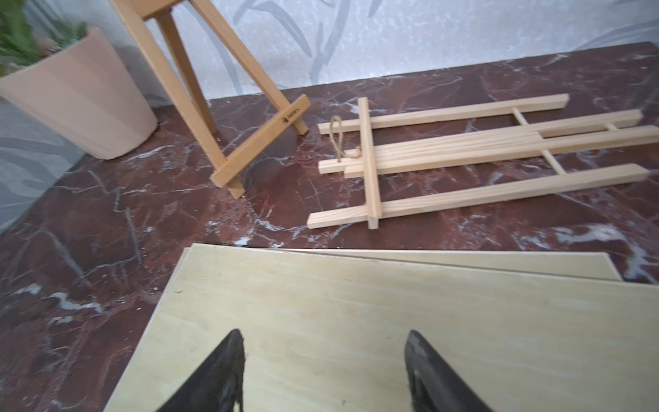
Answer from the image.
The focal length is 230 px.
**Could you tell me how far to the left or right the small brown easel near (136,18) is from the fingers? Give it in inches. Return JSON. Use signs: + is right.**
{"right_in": -8.4}

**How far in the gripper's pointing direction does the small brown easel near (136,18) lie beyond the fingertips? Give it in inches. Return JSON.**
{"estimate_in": 10.2}

